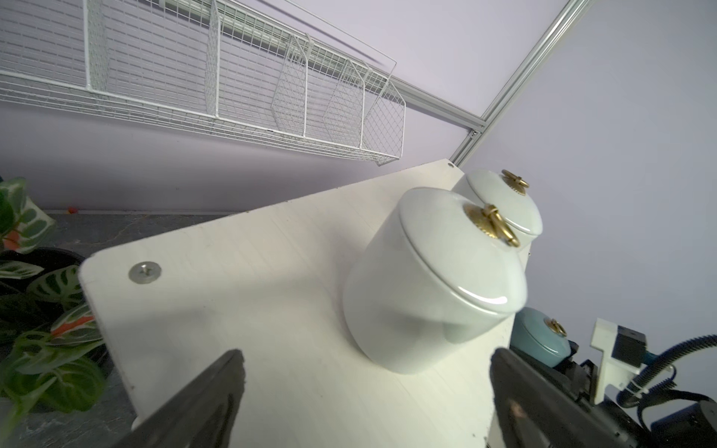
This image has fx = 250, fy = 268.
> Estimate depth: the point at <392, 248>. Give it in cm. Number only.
11.7
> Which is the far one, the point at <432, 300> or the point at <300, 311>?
point at <300, 311>
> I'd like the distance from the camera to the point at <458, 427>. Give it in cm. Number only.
14.4
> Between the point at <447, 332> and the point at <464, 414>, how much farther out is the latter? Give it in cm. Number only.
3.5
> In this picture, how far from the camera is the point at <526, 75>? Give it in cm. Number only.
69.2
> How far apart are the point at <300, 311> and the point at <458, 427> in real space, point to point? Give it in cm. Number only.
10.9
